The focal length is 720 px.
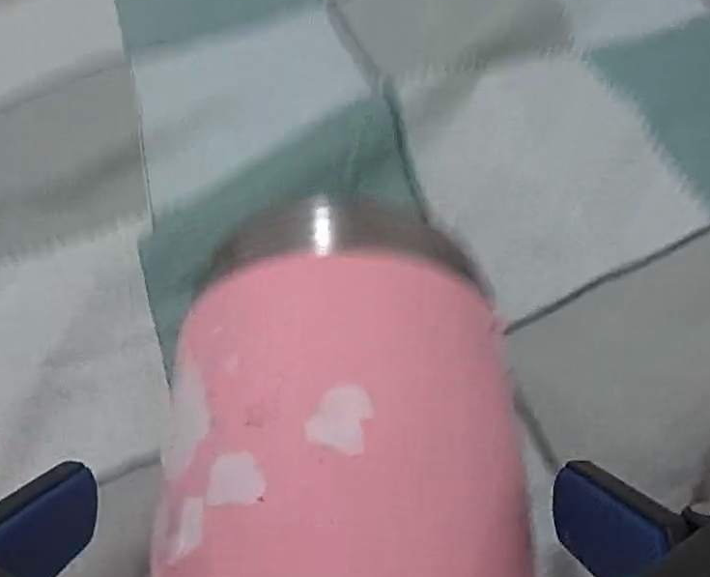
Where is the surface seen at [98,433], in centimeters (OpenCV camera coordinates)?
(-7.2, 4.1, 19.3)

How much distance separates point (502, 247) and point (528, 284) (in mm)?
16

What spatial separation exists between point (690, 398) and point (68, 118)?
256 mm

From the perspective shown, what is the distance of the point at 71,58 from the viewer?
30.8 cm

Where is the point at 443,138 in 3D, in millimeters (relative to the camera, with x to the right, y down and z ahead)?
(32, -54, 258)

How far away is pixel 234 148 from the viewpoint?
0.260 m

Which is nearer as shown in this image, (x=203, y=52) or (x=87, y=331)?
(x=87, y=331)

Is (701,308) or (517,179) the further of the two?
(517,179)

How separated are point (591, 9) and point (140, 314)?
0.249m

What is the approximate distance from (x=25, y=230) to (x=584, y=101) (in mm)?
219

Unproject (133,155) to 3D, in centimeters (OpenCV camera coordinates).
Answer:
(-8.3, -5.1, 26.2)

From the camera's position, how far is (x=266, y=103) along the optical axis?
0.276 m

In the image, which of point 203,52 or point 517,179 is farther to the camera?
point 203,52

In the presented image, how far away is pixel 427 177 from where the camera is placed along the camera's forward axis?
0.819 ft

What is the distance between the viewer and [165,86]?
288mm

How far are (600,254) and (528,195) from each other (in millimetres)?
33

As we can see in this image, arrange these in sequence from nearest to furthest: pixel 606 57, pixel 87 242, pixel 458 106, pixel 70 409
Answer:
pixel 70 409 < pixel 87 242 < pixel 458 106 < pixel 606 57

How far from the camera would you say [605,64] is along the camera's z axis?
28.7 centimetres

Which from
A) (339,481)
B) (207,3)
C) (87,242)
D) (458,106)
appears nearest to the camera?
(339,481)

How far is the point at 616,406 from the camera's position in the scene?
7.77 inches

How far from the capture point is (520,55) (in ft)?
0.935

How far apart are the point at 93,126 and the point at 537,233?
17.7 cm

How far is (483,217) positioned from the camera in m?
0.240
